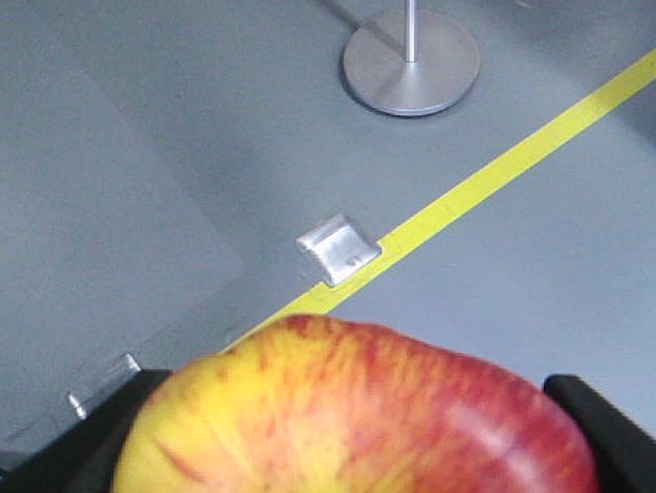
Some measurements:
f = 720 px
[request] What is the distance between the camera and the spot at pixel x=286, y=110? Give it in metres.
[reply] 1.455 metres from the camera.
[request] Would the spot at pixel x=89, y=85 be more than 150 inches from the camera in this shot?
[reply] Nope
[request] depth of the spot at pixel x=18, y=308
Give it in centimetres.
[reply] Maybe 127.9 centimetres.
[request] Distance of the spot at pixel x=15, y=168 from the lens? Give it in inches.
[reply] 56.6 inches.
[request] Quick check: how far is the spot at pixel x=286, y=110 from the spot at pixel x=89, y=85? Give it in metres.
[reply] Estimated: 0.426 metres.
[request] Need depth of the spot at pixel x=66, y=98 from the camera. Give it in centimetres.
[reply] Roughly 152.4 centimetres.
